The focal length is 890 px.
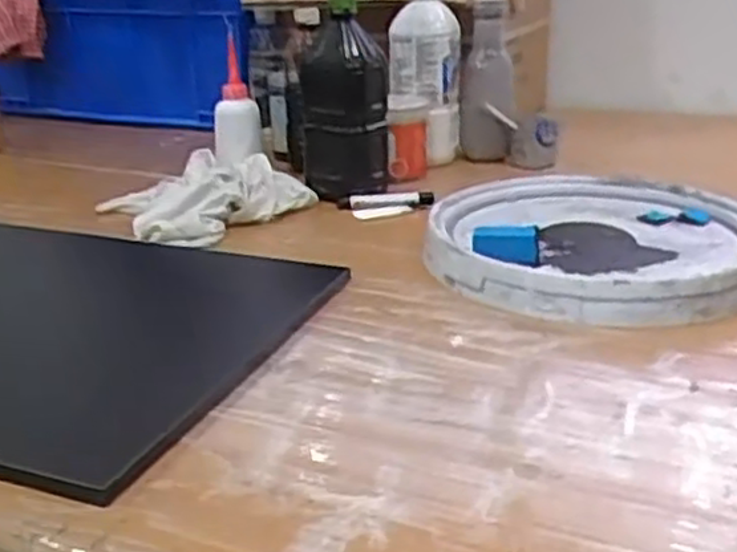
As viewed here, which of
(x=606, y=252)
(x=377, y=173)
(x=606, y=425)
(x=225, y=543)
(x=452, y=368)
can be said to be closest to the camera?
(x=225, y=543)

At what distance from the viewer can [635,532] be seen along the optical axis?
0.463 meters

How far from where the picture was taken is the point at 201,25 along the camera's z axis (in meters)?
1.472

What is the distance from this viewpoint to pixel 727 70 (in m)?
1.505

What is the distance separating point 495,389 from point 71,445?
0.589 meters

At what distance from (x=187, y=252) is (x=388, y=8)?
53.3 cm

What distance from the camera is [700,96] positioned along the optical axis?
1.520 m

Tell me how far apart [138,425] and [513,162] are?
0.591 m

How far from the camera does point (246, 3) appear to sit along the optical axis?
4.384ft

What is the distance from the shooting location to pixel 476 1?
119.1 cm

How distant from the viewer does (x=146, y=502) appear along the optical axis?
486mm

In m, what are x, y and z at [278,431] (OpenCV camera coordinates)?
(-0.057, 0.098, 0.554)

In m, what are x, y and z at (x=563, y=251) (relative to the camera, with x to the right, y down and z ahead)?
(0.176, -0.022, 0.816)

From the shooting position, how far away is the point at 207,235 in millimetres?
916

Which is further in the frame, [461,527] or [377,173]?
[377,173]

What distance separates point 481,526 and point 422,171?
2.441ft

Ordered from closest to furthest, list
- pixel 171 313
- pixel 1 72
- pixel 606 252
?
pixel 606 252 → pixel 171 313 → pixel 1 72

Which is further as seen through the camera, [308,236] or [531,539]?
[308,236]

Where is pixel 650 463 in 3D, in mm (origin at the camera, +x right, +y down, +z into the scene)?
(165, 110, 526)

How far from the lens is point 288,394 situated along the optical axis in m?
0.599

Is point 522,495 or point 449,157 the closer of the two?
point 522,495

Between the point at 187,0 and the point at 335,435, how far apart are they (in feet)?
3.560

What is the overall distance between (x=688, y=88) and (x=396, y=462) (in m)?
1.186
